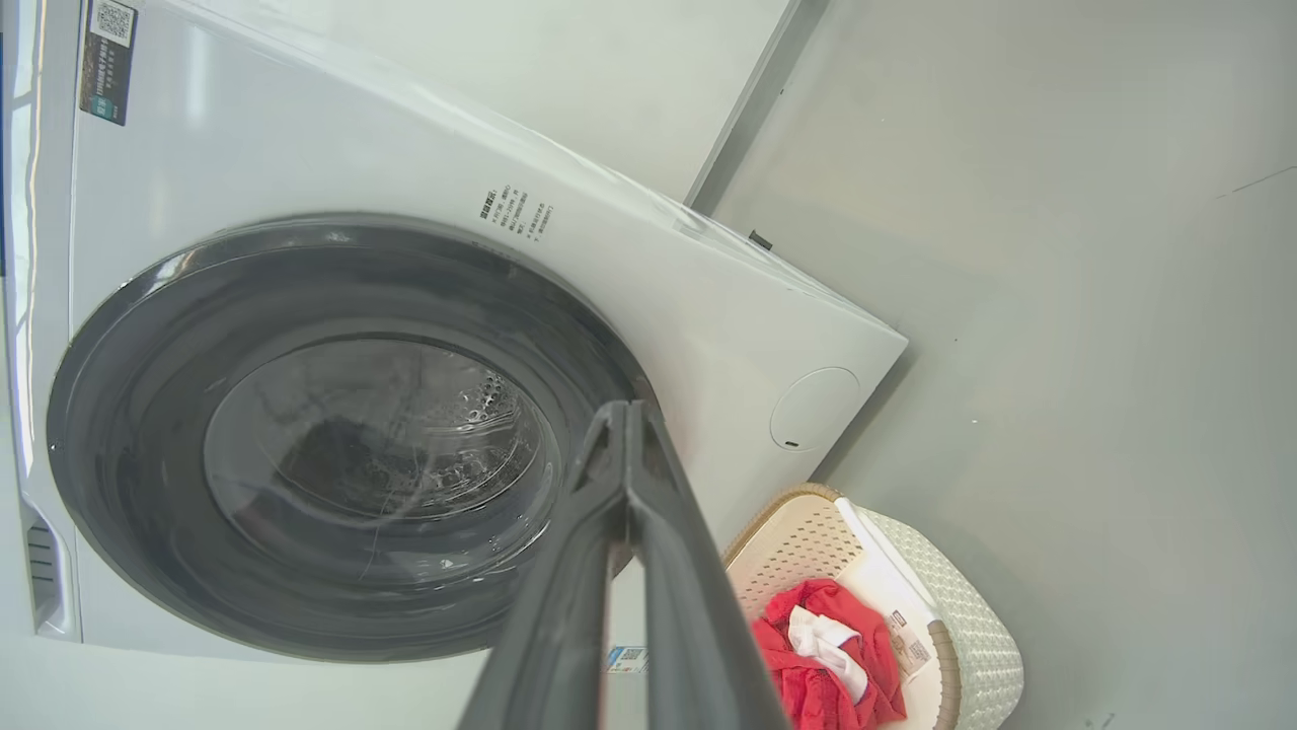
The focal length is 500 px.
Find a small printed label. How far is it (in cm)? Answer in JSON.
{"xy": [520, 214], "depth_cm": 37.2}
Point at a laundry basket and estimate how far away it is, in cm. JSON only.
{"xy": [817, 538], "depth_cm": 50.2}
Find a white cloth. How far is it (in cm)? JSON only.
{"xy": [817, 635], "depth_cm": 46.7}
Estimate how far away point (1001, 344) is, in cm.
48.1
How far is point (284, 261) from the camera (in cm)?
32.9
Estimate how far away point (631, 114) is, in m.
0.88
